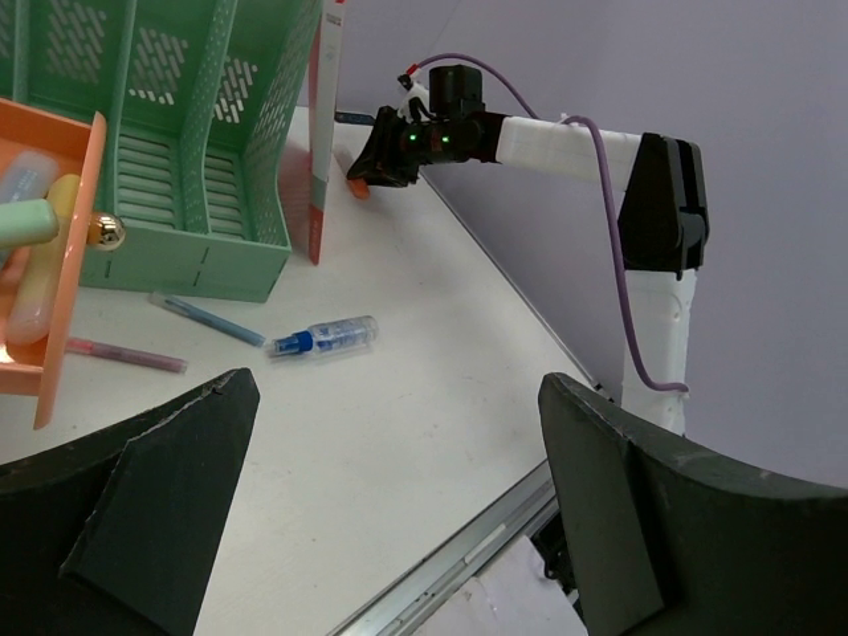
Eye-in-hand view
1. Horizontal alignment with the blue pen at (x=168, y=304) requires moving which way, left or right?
left
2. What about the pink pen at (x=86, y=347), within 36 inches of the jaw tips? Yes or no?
Yes
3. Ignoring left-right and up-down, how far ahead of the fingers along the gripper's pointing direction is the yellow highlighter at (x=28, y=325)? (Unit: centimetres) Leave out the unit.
7.9
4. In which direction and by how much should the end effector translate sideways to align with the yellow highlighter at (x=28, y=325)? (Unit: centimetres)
left by 18.9
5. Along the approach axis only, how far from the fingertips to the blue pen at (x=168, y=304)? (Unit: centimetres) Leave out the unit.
26.4
